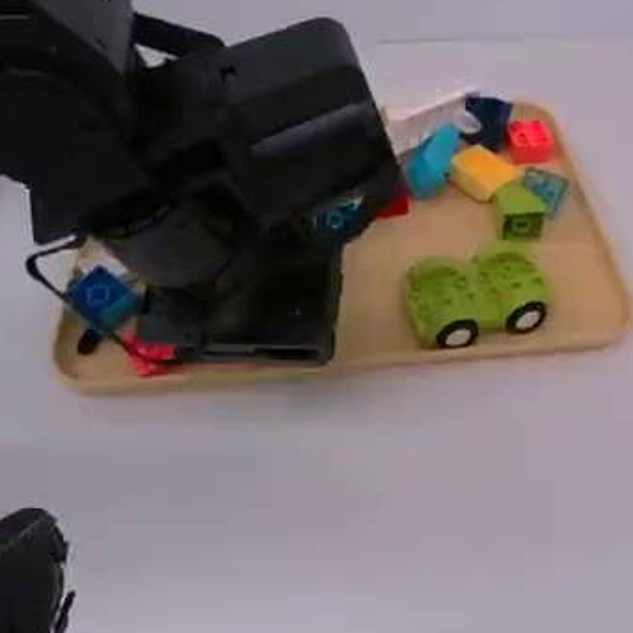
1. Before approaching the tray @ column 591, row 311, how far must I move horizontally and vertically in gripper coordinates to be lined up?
Right by 12.2 cm, down by 16.5 cm
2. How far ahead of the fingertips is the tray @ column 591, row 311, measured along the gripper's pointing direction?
36.9 cm
